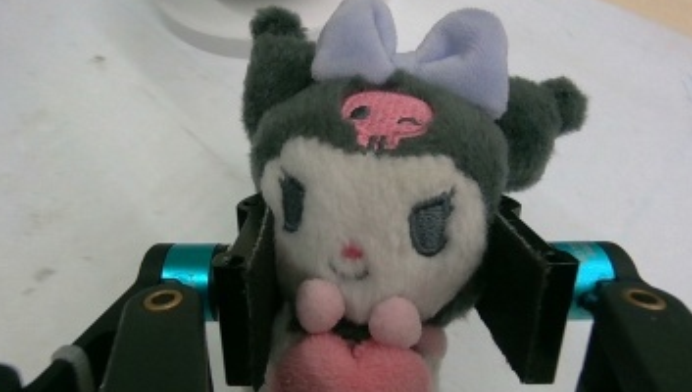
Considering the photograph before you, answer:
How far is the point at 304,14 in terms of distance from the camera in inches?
10.31

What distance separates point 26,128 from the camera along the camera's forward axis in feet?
0.787

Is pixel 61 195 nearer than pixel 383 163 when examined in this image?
No

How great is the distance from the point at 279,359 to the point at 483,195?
0.047 m

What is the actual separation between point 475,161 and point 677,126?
21.8 cm

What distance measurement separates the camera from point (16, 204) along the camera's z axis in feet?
0.701

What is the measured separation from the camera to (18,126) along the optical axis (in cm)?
24.1

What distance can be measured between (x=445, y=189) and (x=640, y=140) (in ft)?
0.673

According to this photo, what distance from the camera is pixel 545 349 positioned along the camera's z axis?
75mm

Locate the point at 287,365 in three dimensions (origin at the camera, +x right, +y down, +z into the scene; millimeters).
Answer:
(-10, 29, 72)

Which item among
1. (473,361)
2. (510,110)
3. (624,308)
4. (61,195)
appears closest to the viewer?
(624,308)

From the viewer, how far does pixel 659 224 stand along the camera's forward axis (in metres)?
0.202

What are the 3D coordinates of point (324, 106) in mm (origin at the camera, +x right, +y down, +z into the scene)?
(-4, -17, 80)

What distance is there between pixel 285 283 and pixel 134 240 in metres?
0.151

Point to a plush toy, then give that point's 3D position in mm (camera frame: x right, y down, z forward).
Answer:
(383, 198), at (6, 1, 73)

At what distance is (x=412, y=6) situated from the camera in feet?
0.926

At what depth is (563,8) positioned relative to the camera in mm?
278

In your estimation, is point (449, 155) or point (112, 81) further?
point (112, 81)
